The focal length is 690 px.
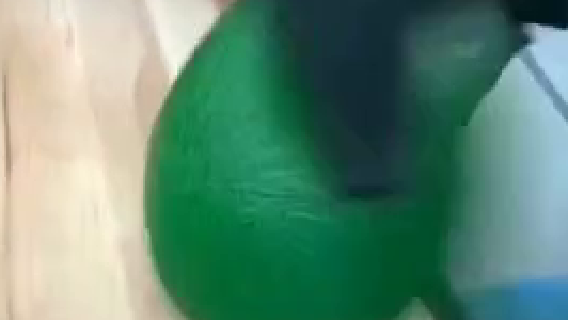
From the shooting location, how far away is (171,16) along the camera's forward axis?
15.65 inches

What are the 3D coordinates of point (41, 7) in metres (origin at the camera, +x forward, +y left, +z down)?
(0.365, 0.124, -0.077)

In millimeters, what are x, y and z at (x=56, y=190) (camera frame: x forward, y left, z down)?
(282, 93, 13)

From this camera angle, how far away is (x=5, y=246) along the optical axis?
0.834ft

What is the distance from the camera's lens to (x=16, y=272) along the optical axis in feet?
0.814

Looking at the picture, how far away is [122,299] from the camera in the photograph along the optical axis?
25.5 centimetres

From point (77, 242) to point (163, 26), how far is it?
6.27 inches

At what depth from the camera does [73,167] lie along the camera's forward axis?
0.294 metres

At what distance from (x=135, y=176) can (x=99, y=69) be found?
0.071 meters

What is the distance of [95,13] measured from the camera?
37.5cm

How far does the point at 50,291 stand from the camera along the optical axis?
9.71 inches

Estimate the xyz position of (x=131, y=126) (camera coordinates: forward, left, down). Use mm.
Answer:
(321, 70, -15)

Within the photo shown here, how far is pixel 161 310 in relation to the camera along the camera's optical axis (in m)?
0.258

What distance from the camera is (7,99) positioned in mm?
310
